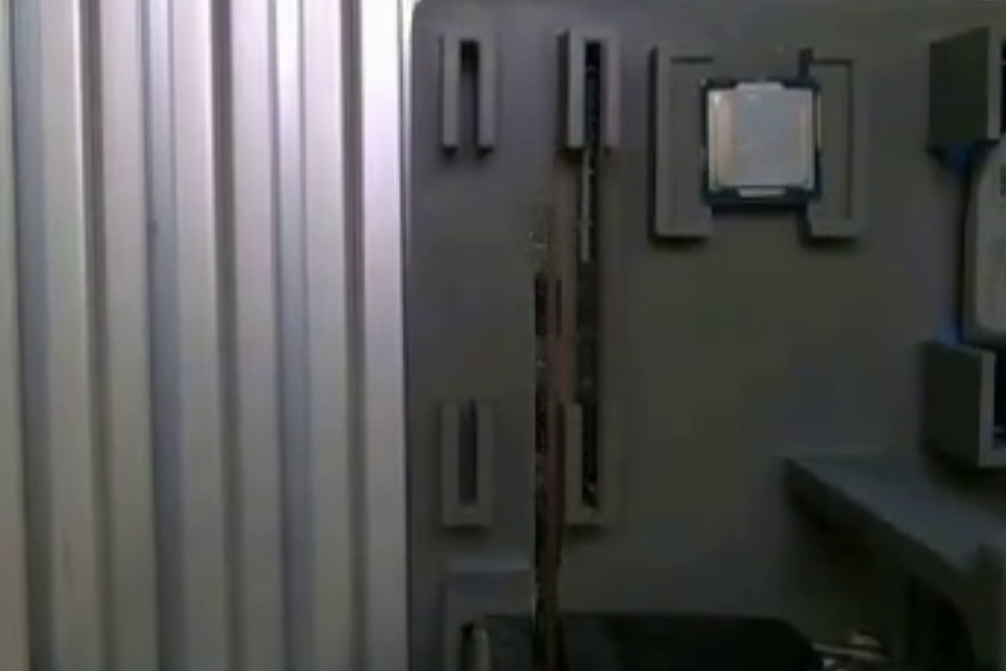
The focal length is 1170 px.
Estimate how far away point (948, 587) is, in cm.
25.0
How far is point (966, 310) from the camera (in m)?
0.35
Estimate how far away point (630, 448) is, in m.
0.36
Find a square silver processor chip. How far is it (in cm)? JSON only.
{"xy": [763, 125], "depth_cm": 34.3}
